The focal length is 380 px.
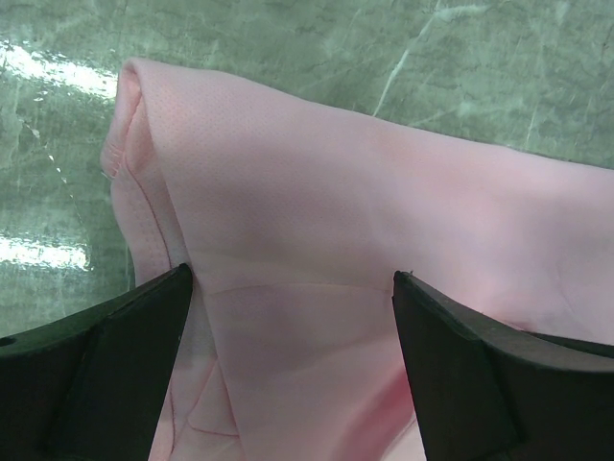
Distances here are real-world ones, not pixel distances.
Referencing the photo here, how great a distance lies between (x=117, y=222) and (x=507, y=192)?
0.188 metres

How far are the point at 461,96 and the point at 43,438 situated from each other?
197 millimetres

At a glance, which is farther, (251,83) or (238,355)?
(238,355)

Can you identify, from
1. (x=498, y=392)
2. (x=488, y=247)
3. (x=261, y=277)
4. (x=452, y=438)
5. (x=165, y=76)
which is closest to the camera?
(x=498, y=392)

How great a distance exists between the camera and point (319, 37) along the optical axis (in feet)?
0.501

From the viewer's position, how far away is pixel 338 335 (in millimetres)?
171

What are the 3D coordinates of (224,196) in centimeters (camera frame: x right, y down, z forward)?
(-3.0, -1.4, 13.9)

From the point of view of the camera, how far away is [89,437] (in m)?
0.082

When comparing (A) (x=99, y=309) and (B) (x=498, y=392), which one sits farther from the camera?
(A) (x=99, y=309)

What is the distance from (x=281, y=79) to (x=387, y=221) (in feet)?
0.246

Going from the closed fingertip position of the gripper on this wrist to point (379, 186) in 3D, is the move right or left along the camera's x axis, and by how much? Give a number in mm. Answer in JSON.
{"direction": "right", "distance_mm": 39}

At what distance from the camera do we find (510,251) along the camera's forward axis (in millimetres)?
203

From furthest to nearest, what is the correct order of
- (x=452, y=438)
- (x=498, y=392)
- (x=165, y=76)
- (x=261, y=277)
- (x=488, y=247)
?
(x=488, y=247)
(x=261, y=277)
(x=165, y=76)
(x=452, y=438)
(x=498, y=392)

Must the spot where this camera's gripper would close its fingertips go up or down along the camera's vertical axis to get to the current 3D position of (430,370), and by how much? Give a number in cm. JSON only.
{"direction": "down", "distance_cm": 2.1}

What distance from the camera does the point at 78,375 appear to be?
78mm

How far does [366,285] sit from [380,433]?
0.081m

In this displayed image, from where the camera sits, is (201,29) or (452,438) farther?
(201,29)

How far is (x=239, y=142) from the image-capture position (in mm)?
135

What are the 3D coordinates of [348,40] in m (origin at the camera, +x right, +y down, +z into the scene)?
(0.018, -0.081, 0.157)

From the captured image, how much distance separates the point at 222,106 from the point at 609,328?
0.882 feet

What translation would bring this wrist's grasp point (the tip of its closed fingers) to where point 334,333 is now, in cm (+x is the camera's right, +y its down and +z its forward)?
(1.9, 2.8, 2.0)

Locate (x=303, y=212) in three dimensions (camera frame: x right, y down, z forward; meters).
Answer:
(-0.001, -0.008, 0.151)

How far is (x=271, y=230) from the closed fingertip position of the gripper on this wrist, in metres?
0.020

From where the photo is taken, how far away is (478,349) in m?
0.076

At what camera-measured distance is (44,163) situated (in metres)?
0.130

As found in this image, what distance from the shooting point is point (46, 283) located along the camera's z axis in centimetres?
13.8
